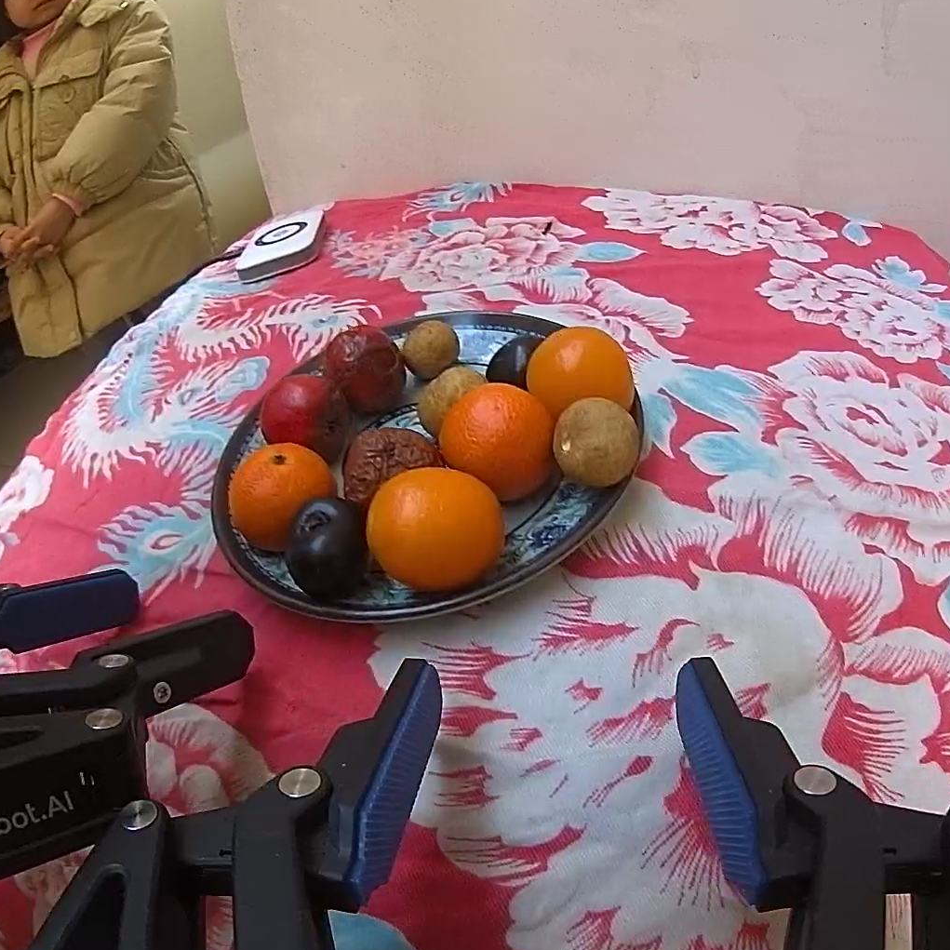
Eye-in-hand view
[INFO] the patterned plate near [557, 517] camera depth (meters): 0.164
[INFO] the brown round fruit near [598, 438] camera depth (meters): 0.146
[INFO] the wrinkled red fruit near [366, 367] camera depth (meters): 0.189
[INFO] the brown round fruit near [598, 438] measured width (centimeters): 2.3
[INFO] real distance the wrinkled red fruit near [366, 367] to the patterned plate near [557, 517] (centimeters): 9.0
